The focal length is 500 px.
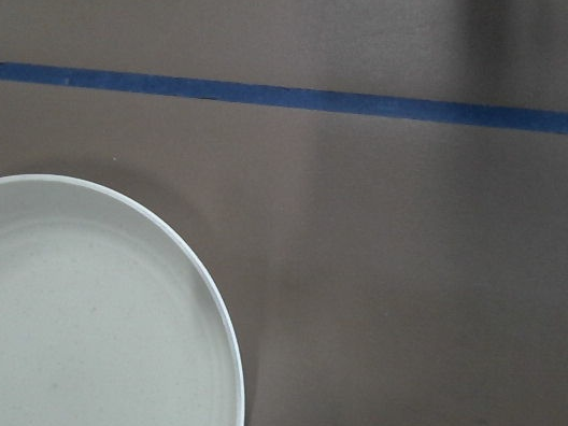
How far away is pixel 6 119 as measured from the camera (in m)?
0.271

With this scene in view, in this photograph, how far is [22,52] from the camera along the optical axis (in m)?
0.273

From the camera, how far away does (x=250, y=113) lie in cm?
25.1

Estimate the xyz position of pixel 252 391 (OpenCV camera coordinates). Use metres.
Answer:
(-0.015, 0.086, 0.237)

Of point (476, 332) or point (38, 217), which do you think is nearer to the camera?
point (476, 332)

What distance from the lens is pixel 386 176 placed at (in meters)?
0.237

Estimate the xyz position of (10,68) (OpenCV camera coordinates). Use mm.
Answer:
(-146, -77, 273)

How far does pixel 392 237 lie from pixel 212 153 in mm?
98

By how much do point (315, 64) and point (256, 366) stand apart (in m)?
0.150

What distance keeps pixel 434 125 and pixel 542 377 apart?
0.410ft

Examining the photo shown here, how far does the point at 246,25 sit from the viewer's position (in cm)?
25.3

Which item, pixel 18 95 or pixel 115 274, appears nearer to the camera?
pixel 115 274

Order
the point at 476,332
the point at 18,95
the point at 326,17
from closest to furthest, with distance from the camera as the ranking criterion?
the point at 476,332
the point at 326,17
the point at 18,95

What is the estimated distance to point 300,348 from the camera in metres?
0.235

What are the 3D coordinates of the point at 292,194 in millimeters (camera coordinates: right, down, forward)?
(4, -9, 243)

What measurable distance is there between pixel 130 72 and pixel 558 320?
0.239m

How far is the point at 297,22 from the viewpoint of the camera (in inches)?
9.79

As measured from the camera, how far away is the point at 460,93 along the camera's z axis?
9.24 inches

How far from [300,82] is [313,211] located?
64 mm

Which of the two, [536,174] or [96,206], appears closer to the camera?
[536,174]

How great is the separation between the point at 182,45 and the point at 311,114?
0.076 meters

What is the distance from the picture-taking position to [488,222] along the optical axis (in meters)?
0.227

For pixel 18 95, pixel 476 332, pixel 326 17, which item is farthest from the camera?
pixel 18 95
